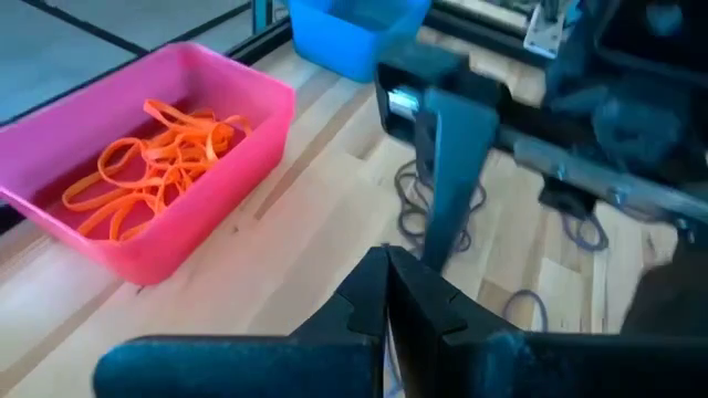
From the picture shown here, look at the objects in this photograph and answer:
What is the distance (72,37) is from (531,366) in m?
2.49

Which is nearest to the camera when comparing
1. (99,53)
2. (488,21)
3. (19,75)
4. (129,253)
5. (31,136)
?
(129,253)

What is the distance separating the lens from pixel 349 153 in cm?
35.4

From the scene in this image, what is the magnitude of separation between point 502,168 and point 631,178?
0.26m

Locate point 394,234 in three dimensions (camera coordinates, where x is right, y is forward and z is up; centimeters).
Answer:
(3.2, 30.0, -2.8)

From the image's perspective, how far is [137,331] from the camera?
0.22 m

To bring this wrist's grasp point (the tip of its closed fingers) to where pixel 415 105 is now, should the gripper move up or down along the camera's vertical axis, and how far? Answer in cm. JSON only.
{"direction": "up", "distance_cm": 6.1}

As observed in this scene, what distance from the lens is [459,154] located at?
4.97 inches

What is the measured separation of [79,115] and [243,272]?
16.7cm

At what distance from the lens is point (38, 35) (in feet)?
5.90

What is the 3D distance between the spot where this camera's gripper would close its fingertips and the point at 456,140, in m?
0.05

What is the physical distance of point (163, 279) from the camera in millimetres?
243

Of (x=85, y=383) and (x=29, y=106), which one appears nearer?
(x=85, y=383)

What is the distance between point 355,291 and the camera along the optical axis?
7.4 centimetres

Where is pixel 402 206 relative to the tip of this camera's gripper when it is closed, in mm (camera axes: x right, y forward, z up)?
(31, 212, 15)

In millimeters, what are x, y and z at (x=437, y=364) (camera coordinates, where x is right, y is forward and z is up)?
(14, 61, -28)

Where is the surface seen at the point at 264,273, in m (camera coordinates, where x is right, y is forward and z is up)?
(-0.067, 0.261, -0.052)

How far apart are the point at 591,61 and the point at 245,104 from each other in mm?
274

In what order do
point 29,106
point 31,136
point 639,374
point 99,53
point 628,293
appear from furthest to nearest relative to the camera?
point 99,53
point 29,106
point 628,293
point 31,136
point 639,374

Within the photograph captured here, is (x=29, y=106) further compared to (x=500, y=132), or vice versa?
(x=29, y=106)

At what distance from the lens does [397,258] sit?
9.6 cm

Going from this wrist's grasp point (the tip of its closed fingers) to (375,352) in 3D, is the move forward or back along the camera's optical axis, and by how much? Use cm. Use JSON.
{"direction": "back", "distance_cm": 7.4}

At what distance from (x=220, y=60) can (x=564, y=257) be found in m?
0.35

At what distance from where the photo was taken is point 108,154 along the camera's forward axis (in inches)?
11.23

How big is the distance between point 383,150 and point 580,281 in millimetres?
210

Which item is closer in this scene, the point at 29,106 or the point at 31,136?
the point at 31,136

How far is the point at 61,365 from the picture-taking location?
205 millimetres
